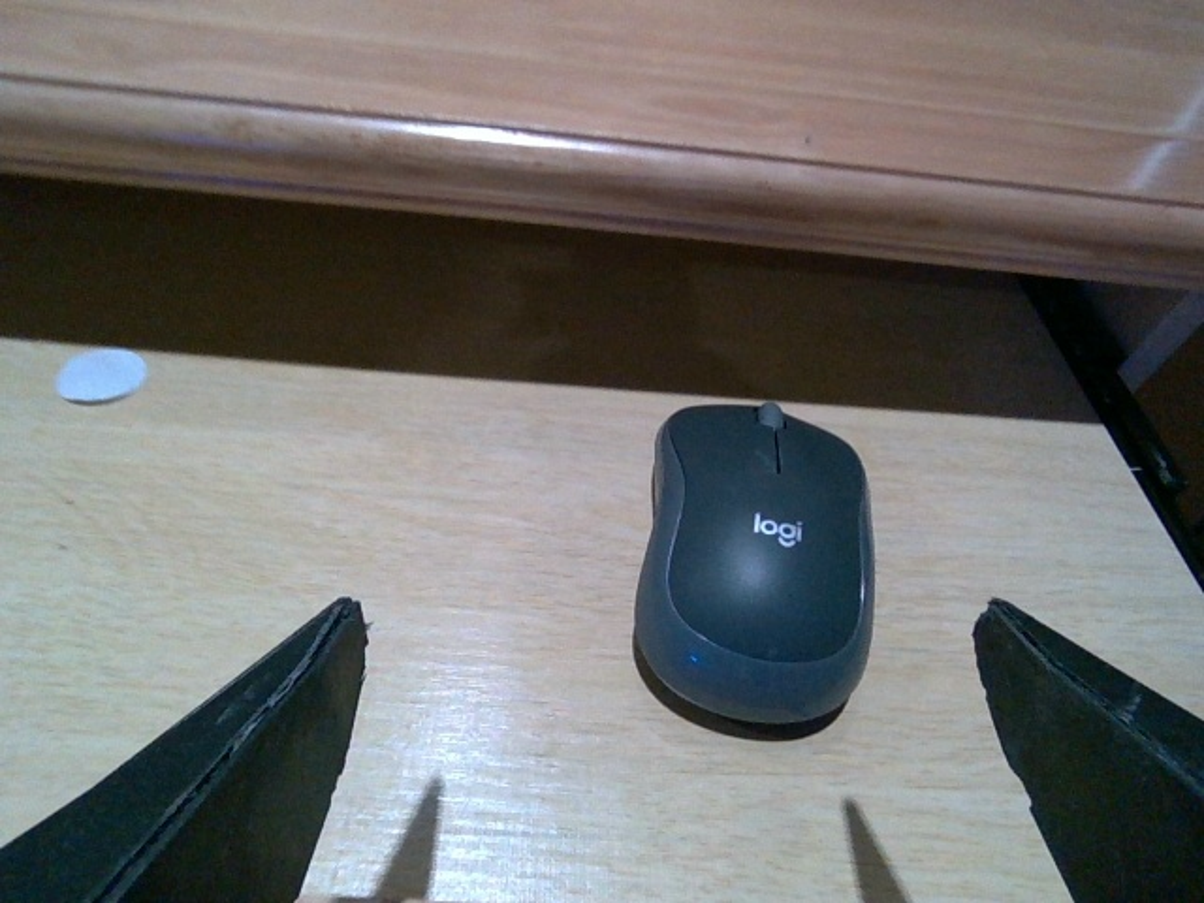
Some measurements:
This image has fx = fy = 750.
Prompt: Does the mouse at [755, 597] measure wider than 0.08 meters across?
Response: no

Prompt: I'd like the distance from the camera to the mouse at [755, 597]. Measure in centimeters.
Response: 16.1 centimeters.

